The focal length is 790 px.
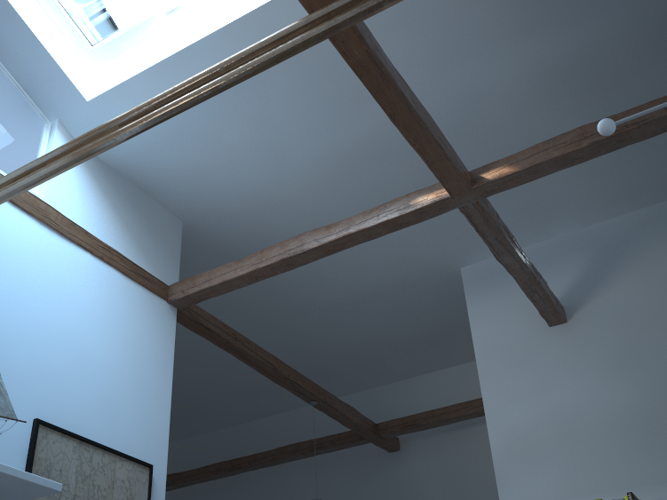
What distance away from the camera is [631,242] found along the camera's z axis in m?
5.91

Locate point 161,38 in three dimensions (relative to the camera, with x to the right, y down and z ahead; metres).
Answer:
(-1.04, -1.27, 4.72)

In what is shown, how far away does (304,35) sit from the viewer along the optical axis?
308 centimetres

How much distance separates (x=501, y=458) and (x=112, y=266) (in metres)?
3.01

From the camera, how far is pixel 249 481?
8.71 meters

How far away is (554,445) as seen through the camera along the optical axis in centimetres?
548

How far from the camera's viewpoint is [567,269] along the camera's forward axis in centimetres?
607

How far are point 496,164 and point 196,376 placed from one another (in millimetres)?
4594

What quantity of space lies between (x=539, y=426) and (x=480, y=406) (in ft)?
5.51

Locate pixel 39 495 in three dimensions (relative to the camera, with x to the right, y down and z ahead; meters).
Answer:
(-1.31, 1.09, 3.41)

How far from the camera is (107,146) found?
3494 mm

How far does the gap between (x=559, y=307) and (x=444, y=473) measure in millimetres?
2583

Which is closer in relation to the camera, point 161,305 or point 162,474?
point 162,474

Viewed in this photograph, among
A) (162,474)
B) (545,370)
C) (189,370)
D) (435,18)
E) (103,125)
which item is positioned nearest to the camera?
(103,125)

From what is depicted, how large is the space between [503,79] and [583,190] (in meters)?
1.37

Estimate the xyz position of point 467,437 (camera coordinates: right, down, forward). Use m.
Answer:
(1.29, 1.81, 7.67)

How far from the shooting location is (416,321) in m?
7.27

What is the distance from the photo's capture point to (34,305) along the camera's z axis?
4233 mm

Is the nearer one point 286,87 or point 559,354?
point 286,87

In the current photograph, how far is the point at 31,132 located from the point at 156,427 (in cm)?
198

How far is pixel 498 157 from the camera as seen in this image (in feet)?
17.8

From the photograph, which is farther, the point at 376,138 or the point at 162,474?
the point at 376,138

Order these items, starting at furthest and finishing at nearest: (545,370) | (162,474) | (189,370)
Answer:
1. (189,370)
2. (545,370)
3. (162,474)
